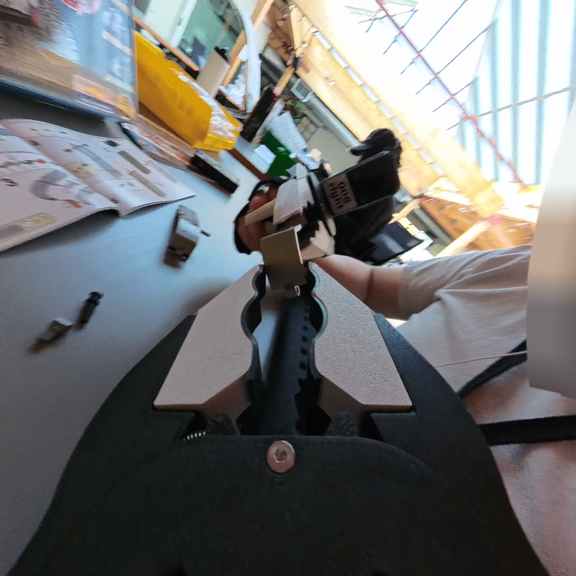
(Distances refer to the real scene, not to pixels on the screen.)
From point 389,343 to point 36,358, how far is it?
0.577 ft

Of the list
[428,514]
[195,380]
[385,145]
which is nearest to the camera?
[428,514]

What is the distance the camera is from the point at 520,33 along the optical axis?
437.9cm

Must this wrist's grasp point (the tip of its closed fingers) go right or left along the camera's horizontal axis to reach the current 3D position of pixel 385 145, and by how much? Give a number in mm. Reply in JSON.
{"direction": "right", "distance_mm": 396}

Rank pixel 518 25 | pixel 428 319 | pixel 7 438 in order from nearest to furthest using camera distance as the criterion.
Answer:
pixel 7 438 → pixel 428 319 → pixel 518 25

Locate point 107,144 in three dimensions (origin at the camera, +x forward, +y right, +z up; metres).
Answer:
(0.328, -0.245, 0.194)

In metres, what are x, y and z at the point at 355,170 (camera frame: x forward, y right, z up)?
(0.259, 0.073, 0.126)

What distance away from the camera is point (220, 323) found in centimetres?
9.0

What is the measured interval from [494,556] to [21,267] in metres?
0.241

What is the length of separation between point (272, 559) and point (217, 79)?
122.0 cm

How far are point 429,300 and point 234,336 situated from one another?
15.14 inches

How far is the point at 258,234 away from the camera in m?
0.273

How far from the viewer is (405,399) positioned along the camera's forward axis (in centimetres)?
6.4

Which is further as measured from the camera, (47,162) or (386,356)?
(47,162)

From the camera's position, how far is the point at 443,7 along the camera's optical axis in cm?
467.9

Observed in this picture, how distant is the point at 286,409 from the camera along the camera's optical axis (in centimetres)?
19.5

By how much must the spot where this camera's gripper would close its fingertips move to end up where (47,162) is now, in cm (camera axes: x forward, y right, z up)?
(5.5, -20.6, 9.3)

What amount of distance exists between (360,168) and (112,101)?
1.135 feet

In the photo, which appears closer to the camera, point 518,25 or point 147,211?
point 147,211

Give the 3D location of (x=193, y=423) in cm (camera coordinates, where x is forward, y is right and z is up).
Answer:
(6.1, -2.4, -3.4)

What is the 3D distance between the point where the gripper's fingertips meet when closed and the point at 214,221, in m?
0.281

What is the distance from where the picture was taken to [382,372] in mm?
72

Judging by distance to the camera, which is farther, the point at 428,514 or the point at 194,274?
the point at 194,274

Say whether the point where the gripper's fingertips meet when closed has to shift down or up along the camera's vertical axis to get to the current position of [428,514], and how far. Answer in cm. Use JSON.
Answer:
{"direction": "down", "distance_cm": 5.4}

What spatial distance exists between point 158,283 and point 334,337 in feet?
0.638

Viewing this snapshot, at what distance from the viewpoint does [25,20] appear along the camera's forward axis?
22.8 cm

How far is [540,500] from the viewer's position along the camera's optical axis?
6.09 inches
